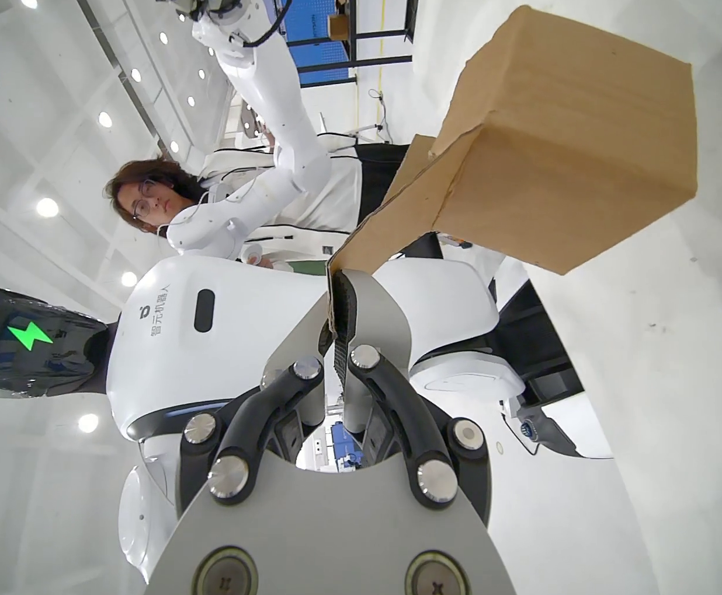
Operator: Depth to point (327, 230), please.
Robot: 88 cm
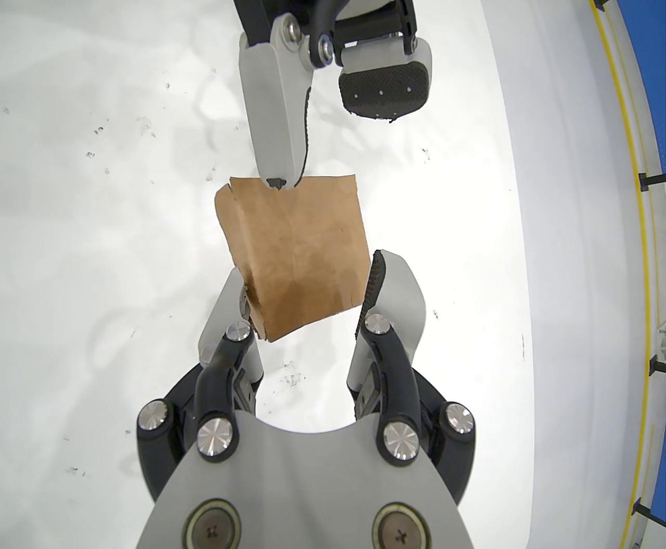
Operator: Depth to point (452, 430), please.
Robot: 6 cm
